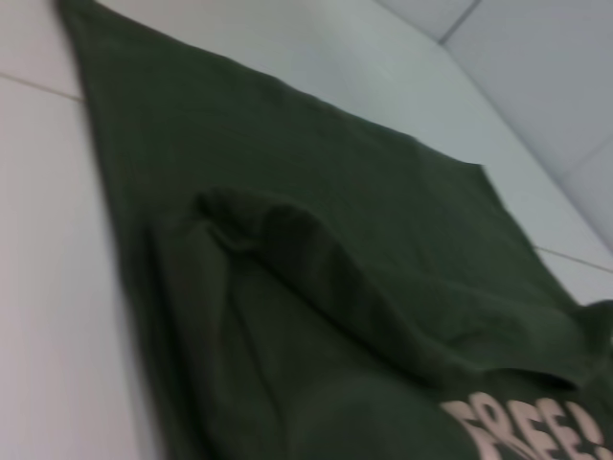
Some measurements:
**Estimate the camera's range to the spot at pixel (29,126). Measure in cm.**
28.4

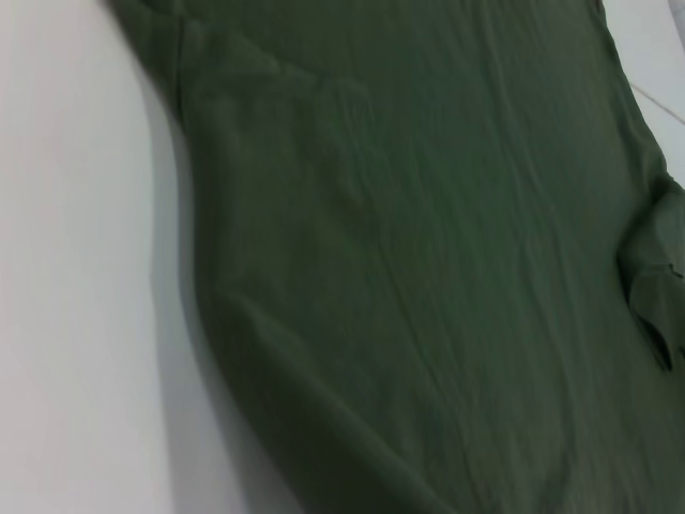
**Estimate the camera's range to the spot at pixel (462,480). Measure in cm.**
25.4

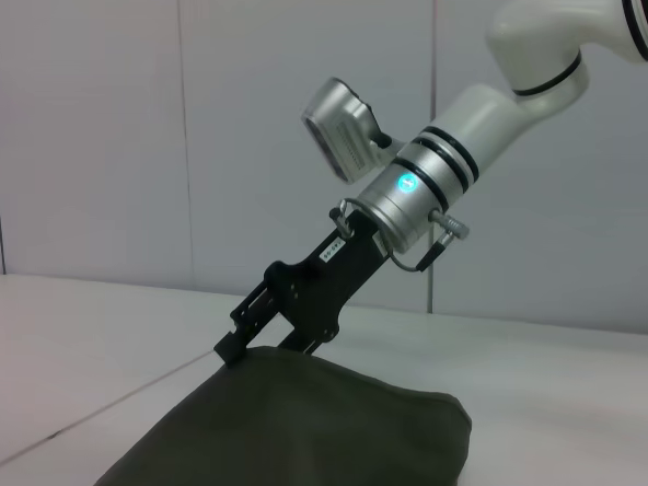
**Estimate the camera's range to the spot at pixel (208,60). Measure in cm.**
94.9

